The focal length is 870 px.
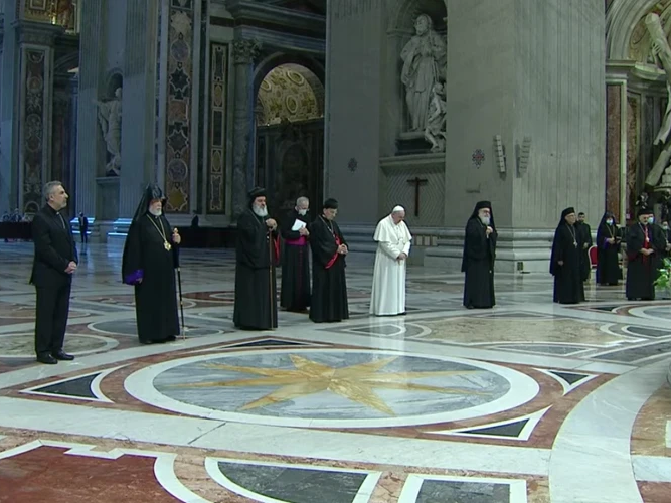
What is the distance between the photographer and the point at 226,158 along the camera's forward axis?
26264mm

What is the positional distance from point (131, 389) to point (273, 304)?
344 centimetres

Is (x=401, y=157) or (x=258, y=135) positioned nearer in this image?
(x=401, y=157)

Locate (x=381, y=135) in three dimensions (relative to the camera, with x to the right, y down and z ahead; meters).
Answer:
(1.05, -2.64, 19.84)

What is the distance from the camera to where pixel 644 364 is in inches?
271

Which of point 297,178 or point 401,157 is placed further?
point 297,178

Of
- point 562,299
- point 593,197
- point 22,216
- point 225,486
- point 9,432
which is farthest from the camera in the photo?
point 22,216

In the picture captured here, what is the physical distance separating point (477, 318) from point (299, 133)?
23524 mm

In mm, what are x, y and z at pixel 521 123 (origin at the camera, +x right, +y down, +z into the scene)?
(3605, -2486, 17003)

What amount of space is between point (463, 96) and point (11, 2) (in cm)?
2059

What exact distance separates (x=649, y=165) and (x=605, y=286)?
8.17 m

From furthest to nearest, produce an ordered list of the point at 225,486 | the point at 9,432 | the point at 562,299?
1. the point at 562,299
2. the point at 9,432
3. the point at 225,486

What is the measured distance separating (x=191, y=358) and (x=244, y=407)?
1.84 m

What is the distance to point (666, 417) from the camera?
16.6ft

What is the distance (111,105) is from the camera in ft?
86.5

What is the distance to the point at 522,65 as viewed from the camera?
1707 centimetres

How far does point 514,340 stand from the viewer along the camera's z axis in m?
8.14

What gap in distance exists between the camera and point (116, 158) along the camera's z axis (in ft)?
85.8

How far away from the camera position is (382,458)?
4135 mm

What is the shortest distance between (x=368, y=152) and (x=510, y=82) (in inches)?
163

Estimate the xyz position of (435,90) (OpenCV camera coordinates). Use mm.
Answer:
(2160, -3506, 19004)

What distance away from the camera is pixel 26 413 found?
4909 millimetres

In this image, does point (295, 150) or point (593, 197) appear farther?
point (295, 150)
